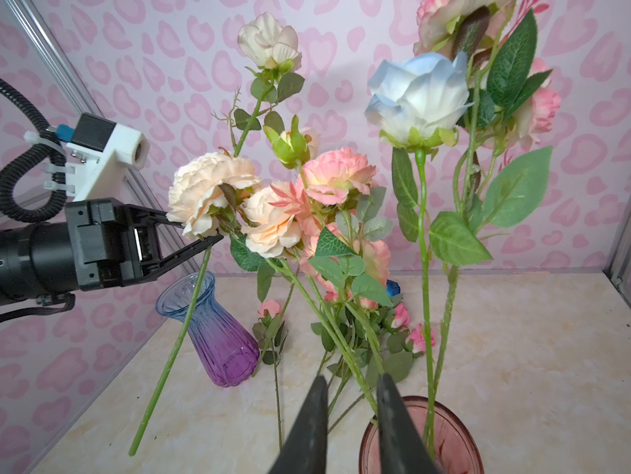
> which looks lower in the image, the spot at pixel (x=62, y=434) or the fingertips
the spot at pixel (x=62, y=434)
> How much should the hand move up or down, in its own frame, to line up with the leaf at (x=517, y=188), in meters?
up: 0.036 m
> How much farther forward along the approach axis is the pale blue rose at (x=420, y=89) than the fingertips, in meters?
0.126 m
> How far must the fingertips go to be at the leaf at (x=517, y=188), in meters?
0.159 m
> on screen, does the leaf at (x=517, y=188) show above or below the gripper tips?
above
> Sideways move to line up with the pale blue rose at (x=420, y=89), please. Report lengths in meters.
right: 0.046 m
